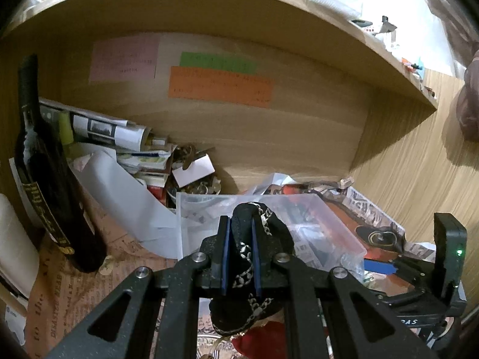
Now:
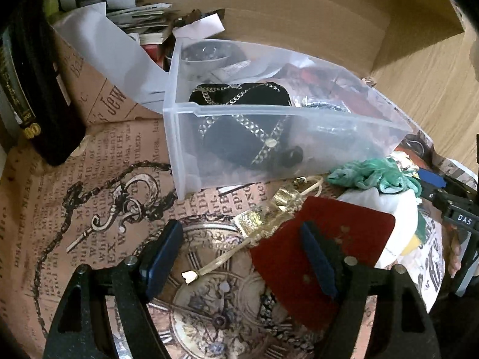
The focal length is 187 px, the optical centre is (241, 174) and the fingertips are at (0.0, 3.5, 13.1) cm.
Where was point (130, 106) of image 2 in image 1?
[146, 252]
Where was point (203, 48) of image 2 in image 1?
[197, 188]
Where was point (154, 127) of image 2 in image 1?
[163, 264]
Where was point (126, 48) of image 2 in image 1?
[136, 192]
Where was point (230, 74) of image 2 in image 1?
[220, 211]
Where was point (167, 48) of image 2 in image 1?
[168, 186]
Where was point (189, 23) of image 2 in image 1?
[185, 167]
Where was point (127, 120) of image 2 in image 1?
[143, 257]
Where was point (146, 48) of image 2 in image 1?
[151, 189]
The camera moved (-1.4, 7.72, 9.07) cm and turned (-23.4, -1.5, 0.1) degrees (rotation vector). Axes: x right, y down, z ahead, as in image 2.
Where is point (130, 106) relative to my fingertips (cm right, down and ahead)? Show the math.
Match in image 1: (146, 252)
Lens distortion: too large to triangulate
Depth by eye: about 14.9 cm
Right of the camera: about -10.7 cm
Down from the camera: about -6.5 cm
From the fingertips = (right, down, depth) - fingertips = (-10.7, -6.5, 14.9) - (0.0, 3.5, 13.1) = (-10.7, -10.0, 1.8) cm
Is that point where the fingertips would close? no
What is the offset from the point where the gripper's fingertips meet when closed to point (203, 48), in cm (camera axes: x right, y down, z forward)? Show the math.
Match in image 1: (197, 188)
Lens distortion: too large to triangulate
Depth by eye: about 18.3 cm
Right of the camera: about -4.5 cm
Down from the camera: about -15.0 cm
From the fingertips = (right, down, depth) - fingertips = (-4.5, -15.0, 18.3) - (0.0, 3.5, 13.1) = (-4.5, -18.5, 5.2) cm
Is that point where the fingertips would close? no
